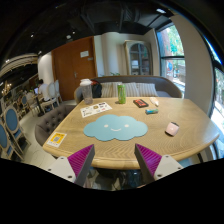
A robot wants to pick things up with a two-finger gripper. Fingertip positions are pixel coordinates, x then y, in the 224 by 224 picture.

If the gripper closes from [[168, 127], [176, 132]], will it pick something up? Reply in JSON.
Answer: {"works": false, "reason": "too_narrow"}

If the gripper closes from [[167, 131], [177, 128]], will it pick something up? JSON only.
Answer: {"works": false, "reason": "too_narrow"}

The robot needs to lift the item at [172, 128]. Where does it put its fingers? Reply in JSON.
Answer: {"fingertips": [[166, 125], [178, 134]]}

